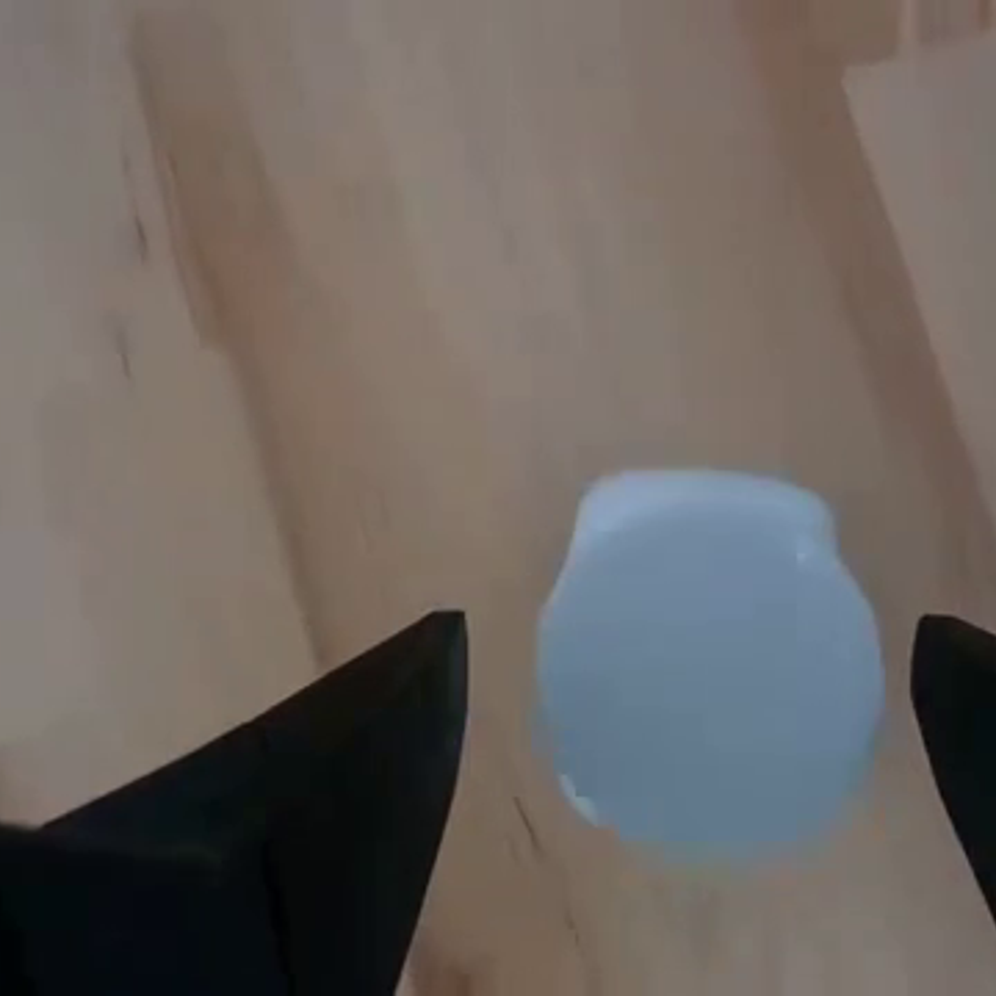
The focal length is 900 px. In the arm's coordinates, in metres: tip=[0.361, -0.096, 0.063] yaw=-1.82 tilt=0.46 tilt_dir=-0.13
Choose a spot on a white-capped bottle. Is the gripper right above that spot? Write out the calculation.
White-capped bottle: at (709, 665)
Where the gripper would land: (708, 662)
Offset right in the picture: about 0.000 m
Offset up in the picture: about 0.000 m
Picture right, in the arm's axes = (cos(yaw), sin(yaw)) = (cos(-1.82), sin(-1.82)) = (-0.247, -0.969)
Picture up, in the arm's axes = (-sin(yaw), cos(yaw)) = (0.969, -0.247)
Move = offset right * picture right + offset up * picture up = 0.000 * (-0.247, -0.969) + 0.000 * (0.969, -0.247) = (0.000, 0.000) m
Target = tip + move = (0.361, -0.096) + (0.000, 0.000) = (0.361, -0.096) m
Distance to move = sqrt(0.000^2 + 0.000^2) = 0.000 m
Lined up (within 0.02 m)? 0.000 < 0.02, so yes
